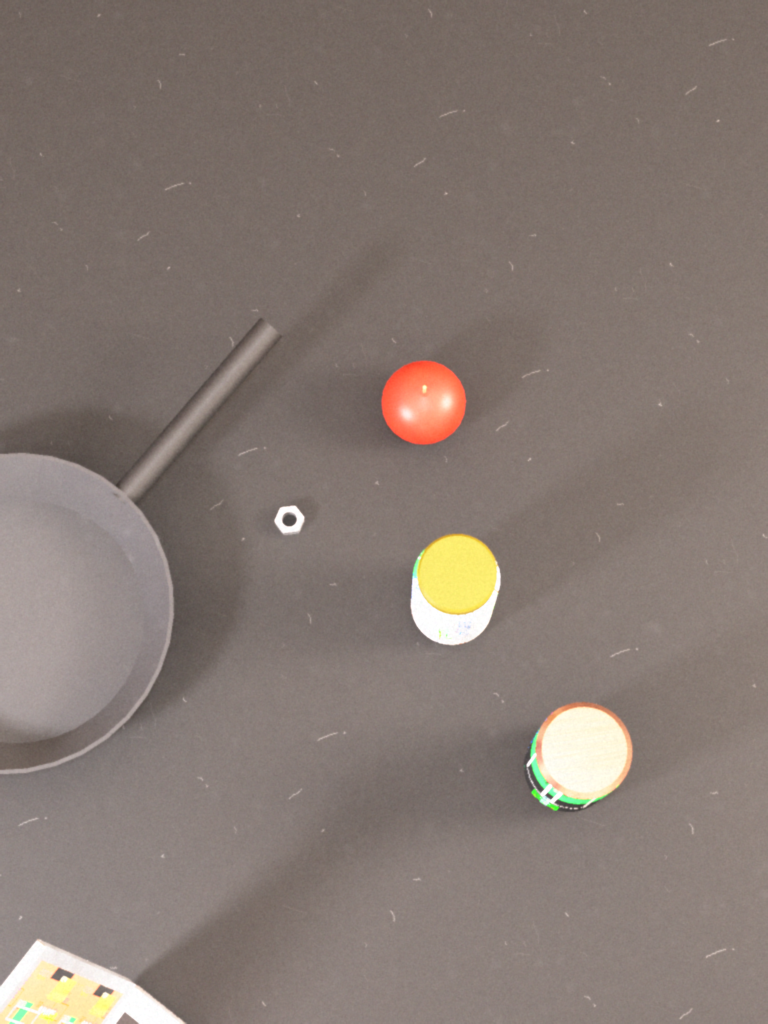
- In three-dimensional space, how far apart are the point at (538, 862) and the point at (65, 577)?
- 41 centimeters.
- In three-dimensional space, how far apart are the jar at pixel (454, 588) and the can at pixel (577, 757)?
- 14 centimeters.
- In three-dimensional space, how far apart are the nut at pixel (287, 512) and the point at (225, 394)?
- 10 centimeters.
